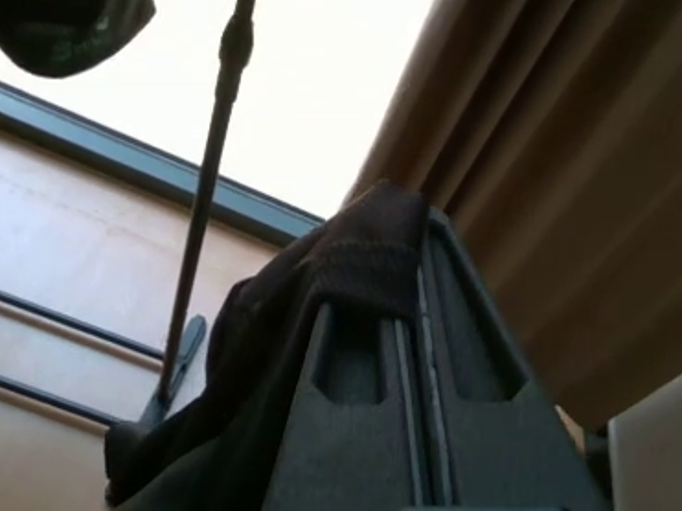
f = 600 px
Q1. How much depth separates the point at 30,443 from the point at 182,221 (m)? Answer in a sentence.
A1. Behind the point at 30,443, at a greater camera distance, sits the point at 182,221, by 0.40 meters.

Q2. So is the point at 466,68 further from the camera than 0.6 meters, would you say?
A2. yep

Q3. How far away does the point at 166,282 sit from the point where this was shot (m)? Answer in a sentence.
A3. Looking through the camera, the point at 166,282 is about 1.38 meters away.

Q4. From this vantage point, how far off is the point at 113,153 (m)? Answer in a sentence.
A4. In camera coordinates, the point at 113,153 has a depth of 1.47 meters.

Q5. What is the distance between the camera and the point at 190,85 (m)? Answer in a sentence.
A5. In camera coordinates, the point at 190,85 has a depth of 1.41 meters.

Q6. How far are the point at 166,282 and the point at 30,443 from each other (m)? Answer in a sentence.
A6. The point at 166,282 and the point at 30,443 are 0.43 meters apart.

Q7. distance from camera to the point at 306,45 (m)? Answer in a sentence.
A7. From the viewpoint of this photo, the point at 306,45 is 1.26 meters away.

